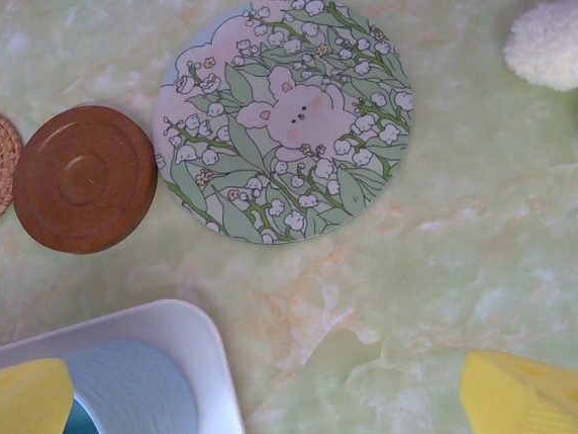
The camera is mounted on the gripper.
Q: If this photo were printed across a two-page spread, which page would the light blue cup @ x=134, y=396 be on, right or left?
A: Left.
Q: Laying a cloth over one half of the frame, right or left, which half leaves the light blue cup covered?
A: Left.
